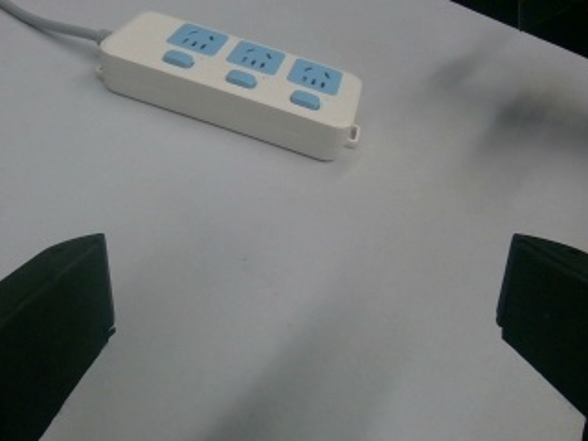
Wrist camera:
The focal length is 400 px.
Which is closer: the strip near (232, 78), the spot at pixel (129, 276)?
the spot at pixel (129, 276)
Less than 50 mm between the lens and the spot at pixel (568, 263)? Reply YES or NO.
NO
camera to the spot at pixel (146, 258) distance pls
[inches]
7.3 in
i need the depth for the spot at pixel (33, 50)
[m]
0.269 m
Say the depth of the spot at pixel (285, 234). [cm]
21.5 cm
